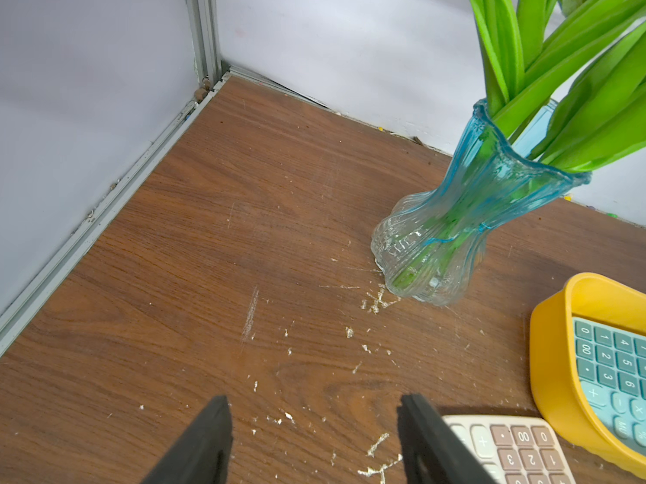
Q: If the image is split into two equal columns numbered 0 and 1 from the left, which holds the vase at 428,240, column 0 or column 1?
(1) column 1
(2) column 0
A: 1
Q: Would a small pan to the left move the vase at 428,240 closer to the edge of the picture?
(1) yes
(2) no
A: 1
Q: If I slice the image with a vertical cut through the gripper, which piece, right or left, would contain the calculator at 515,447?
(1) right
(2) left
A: 1
